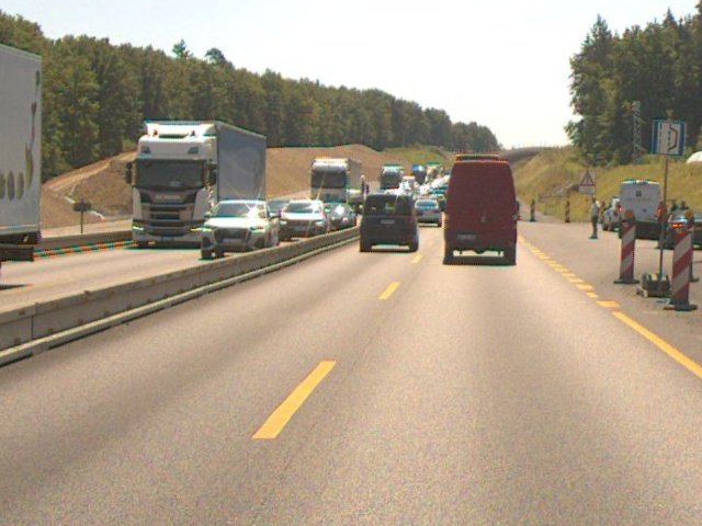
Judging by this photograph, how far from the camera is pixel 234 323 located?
2354 cm

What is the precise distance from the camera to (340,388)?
15.3 m

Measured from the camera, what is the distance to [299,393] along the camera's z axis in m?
14.8

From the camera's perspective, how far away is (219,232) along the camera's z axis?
48554mm

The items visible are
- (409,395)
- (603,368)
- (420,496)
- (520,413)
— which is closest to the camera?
(420,496)

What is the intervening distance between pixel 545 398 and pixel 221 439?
11.4ft

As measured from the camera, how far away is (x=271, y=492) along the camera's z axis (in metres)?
9.82

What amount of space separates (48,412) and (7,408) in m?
0.54

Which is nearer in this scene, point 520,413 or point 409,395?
point 520,413

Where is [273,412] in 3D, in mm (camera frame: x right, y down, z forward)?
(-572, 1070, 13435)

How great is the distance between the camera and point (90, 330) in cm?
2084

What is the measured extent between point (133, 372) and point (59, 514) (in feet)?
25.6

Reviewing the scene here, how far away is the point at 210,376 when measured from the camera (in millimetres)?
16312

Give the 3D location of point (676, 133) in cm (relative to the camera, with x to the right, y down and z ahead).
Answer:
(576, -219, 3094)

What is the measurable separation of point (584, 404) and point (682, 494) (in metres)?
4.37

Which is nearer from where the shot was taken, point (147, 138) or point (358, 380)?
point (358, 380)

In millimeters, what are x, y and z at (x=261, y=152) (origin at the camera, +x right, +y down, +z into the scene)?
(-3633, -4334, 73247)

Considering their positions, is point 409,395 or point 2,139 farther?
point 2,139

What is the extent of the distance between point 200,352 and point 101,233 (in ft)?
126

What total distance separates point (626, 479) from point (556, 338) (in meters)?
10.9

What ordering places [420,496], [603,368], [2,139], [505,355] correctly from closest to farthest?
[420,496], [603,368], [505,355], [2,139]

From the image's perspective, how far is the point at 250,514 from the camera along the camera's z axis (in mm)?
9102

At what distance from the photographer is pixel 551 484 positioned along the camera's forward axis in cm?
1004
